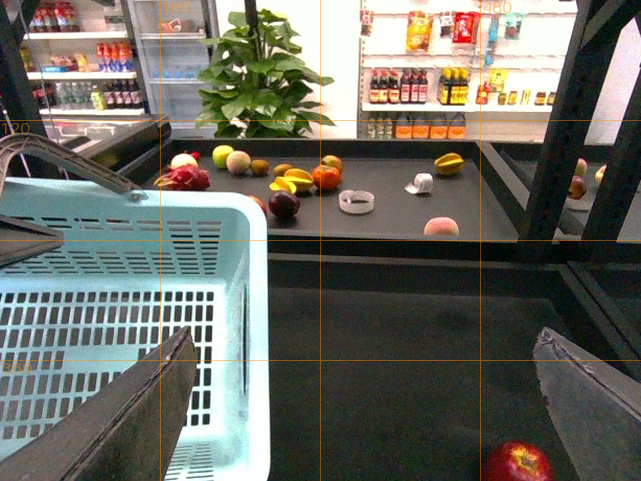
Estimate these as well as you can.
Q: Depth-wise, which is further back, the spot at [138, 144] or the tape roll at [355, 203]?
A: Between the spot at [138, 144] and the tape roll at [355, 203], the greater distance from the camera belongs to the spot at [138, 144].
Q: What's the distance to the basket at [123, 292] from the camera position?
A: The distance between the camera and the basket at [123, 292] comes out to 53.2 centimeters.
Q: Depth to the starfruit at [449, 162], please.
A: From where the picture was taken, the starfruit at [449, 162] is about 130.9 centimeters away.
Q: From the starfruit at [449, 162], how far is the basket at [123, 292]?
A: The Euclidean distance from the starfruit at [449, 162] to the basket at [123, 292] measures 106.4 centimeters.
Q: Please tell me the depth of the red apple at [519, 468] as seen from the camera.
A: From the lens, the red apple at [519, 468] is about 44.4 centimeters away.
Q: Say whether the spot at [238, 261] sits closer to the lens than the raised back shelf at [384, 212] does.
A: yes
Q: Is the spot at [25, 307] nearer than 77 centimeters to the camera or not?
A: yes
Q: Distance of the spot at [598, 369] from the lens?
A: The scene depth at the spot at [598, 369] is 8.1 centimeters.
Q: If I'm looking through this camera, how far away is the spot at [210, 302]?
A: Seen from the camera, the spot at [210, 302] lies at a depth of 54.2 centimeters.
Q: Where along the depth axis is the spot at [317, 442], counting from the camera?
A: The estimated depth of the spot at [317, 442] from the camera is 54.7 centimeters.
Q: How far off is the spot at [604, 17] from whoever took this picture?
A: The photo places the spot at [604, 17] at a depth of 54.3 centimeters.
